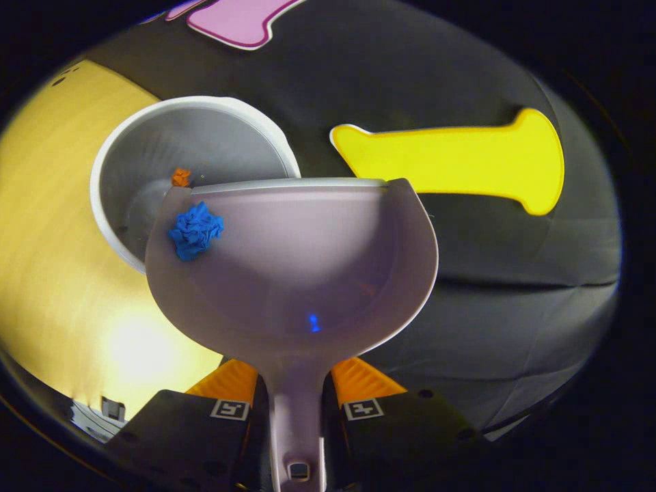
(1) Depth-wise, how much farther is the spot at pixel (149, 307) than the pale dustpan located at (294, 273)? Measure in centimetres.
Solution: About 9.6 cm.
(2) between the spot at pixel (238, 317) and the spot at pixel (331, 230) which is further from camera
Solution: The spot at pixel (331, 230) is further away.
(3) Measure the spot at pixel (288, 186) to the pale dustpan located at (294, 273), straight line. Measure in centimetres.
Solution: ~8.0 cm
